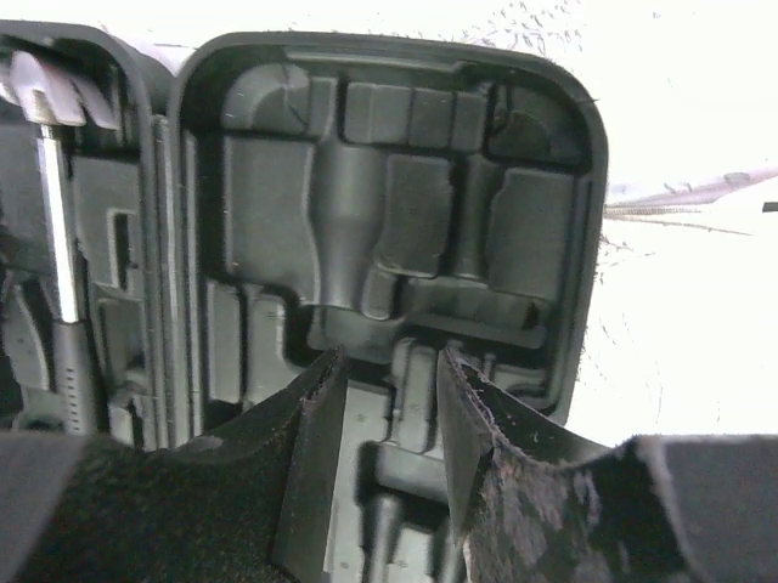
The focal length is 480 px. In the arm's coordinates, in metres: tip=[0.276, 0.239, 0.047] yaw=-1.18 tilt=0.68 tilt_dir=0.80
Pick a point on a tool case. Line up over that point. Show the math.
Tool case: at (296, 197)
Going straight down, the gripper lands at: (400, 345)
Error right in the picture ~ -0.039 m
Error up in the picture ~ 0.047 m
Picture right, in the arm's axes = (cos(yaw), sin(yaw)) = (cos(-1.18), sin(-1.18)) = (0.381, -0.925)
Picture up, in the arm's axes = (-sin(yaw), cos(yaw)) = (0.925, 0.381)
Move = error right * picture right + error up * picture up = -0.039 * (0.381, -0.925) + 0.047 * (0.925, 0.381) = (0.029, 0.054) m
Goal = tip + move = (0.276, 0.239) + (0.029, 0.054) = (0.305, 0.293) m
Distance to move = sqrt(0.029**2 + 0.054**2) = 0.061 m
Lined up already (within 0.02 m)? 0.061 >= 0.02, so no
